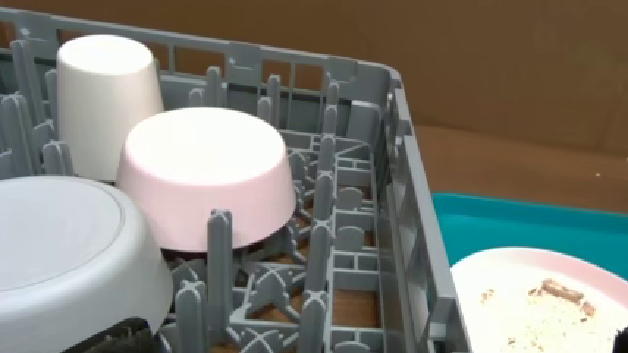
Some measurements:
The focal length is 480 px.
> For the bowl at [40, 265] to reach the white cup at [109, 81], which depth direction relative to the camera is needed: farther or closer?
farther
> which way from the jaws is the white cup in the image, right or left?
left
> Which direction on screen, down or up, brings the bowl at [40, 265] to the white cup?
up
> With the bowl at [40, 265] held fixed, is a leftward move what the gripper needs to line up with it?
yes
